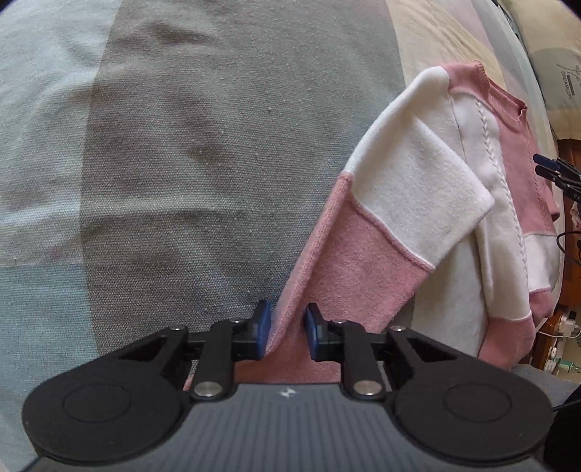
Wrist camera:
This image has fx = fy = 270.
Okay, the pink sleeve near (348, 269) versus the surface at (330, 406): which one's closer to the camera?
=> surface at (330, 406)
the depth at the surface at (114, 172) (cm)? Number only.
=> 11.7
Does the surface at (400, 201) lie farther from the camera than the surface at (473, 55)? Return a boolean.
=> false
